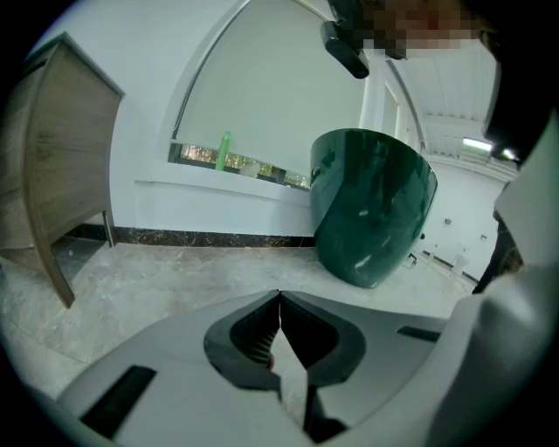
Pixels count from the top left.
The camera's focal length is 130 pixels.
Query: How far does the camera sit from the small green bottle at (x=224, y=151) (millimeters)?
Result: It's 642 mm away.
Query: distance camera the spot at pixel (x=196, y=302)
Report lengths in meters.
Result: That's 0.375 m.
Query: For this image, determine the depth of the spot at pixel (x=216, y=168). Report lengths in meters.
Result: Close to 0.664 m.
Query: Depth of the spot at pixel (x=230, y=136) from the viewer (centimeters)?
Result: It's 64.0 cm away.
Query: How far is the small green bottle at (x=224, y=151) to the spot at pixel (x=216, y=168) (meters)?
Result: Somewhere around 0.108 m.
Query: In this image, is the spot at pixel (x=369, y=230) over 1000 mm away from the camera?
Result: No.
